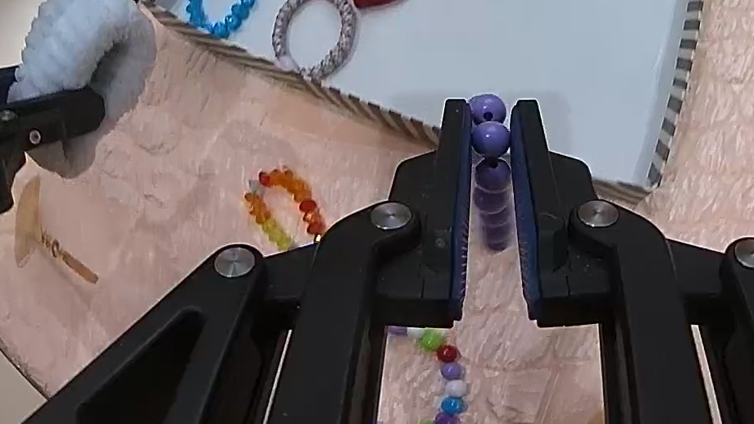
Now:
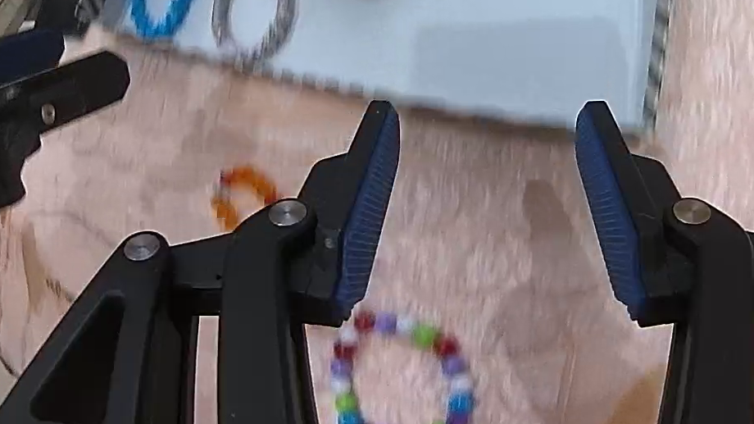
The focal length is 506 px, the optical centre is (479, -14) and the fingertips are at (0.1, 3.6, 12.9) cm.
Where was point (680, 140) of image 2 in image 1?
[672, 205]
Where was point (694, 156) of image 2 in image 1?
[681, 219]
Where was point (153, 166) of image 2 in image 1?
[186, 152]
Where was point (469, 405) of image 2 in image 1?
[458, 408]
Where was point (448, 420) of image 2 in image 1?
[437, 420]
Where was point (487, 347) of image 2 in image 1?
[484, 357]
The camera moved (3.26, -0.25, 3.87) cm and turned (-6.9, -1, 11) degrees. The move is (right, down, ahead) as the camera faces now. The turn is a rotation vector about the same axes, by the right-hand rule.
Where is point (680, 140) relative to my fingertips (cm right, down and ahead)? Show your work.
Same point in image 1: (672, 205)
Lens distortion: too large to triangulate
Estimated depth ≈ 19.2 cm
Right of the camera ≈ 8.4 cm
Down from the camera ≈ 6.4 cm
From the fingertips = (right, down, depth) - fingertips = (8.4, 6.4, 19.2) - (0.1, 3.6, 12.9) = (8.3, 2.8, 6.3) cm
Between the fingers? no
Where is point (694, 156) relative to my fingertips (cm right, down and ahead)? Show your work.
Same point in image 1: (681, 219)
Lens distortion: too large to triangulate
Estimated depth ≈ 18.8 cm
Right of the camera ≈ 8.9 cm
Down from the camera ≈ 7.0 cm
From the fingertips = (right, down, depth) - fingertips = (8.9, 7.0, 18.8) - (0.1, 3.6, 12.9) = (8.8, 3.4, 5.9) cm
Between the fingers? no
